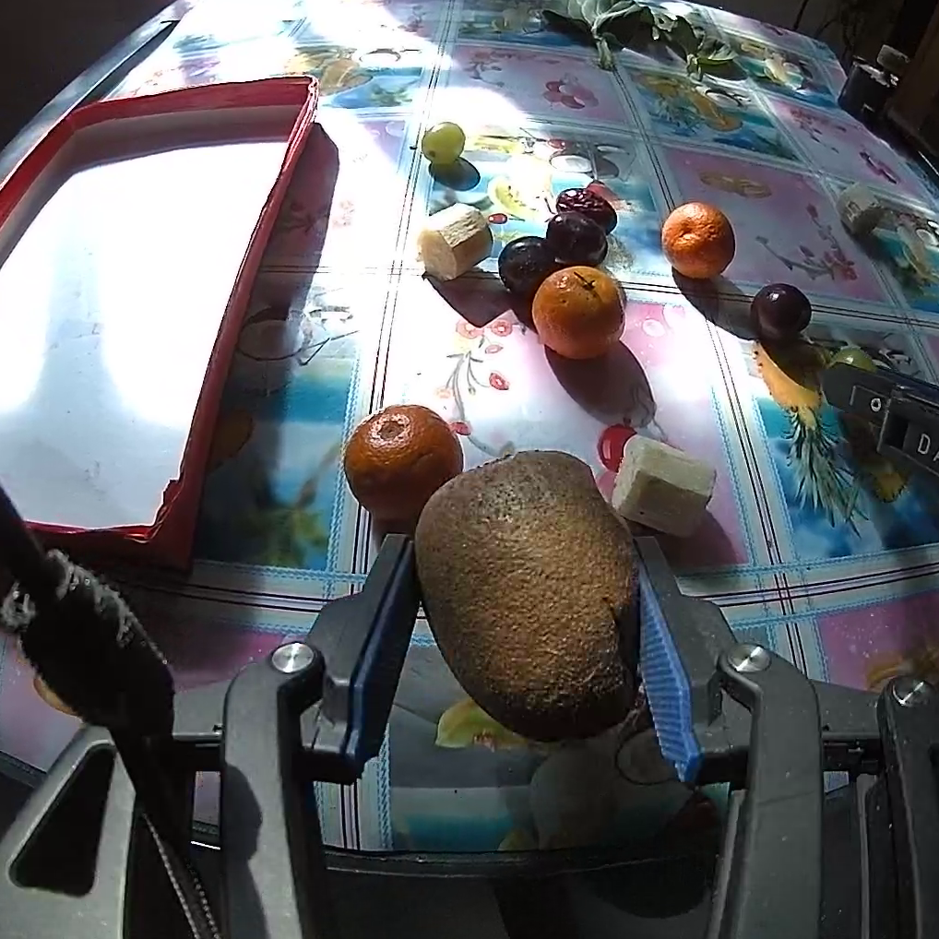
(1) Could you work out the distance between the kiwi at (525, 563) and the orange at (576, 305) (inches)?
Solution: 4.9 inches
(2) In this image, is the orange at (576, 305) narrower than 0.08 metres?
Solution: yes
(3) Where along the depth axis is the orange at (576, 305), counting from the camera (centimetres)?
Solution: 20.7 centimetres
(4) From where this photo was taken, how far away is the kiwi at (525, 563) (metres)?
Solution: 0.104 metres
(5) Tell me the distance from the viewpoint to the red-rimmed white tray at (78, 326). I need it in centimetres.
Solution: 20.2 centimetres
